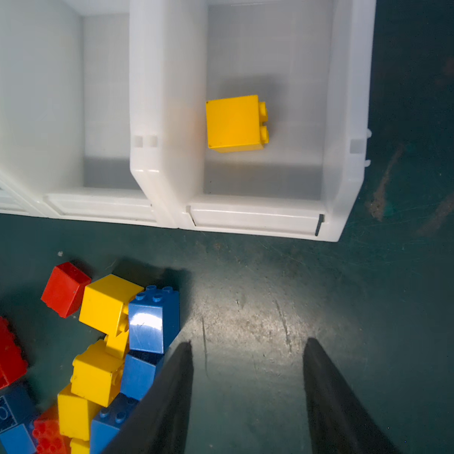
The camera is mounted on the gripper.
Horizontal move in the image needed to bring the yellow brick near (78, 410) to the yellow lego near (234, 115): right.
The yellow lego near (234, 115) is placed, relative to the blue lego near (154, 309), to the right in this shot.
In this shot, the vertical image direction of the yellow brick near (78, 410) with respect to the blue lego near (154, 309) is down.
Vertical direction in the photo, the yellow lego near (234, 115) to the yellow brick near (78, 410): down.
